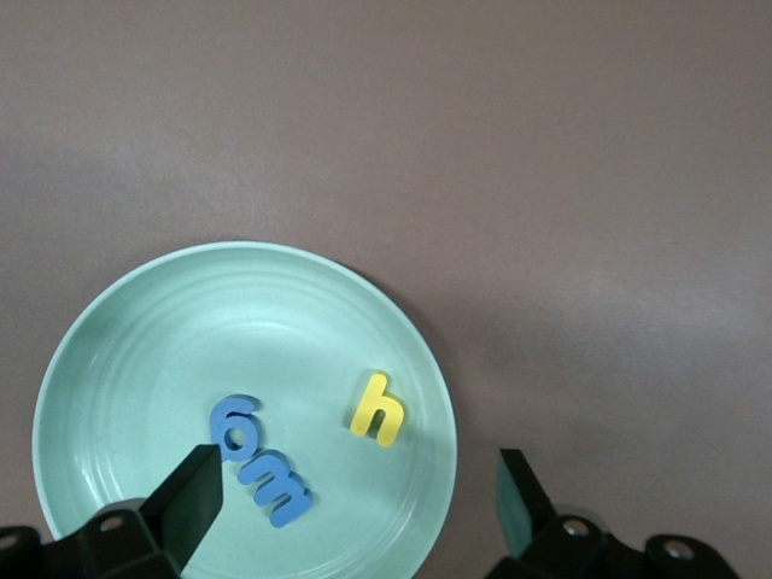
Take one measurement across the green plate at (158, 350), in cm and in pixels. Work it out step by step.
Physical size ≈ 19.5 cm
Edges: (35, 410), (452, 410)
Size in the image = 452 - 35 = 417 px
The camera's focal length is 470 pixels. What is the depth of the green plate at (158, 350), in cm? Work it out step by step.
Distance = focal length · physical size / size in the image = 470 · 19.5 / 417 = 22.0 cm
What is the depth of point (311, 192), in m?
0.24
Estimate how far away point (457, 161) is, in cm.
24.2
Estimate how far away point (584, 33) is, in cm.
24.0
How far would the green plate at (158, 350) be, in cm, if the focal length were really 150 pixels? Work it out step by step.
Distance = focal length · physical size / size in the image = 150 · 19.5 / 417 = 7.0 cm
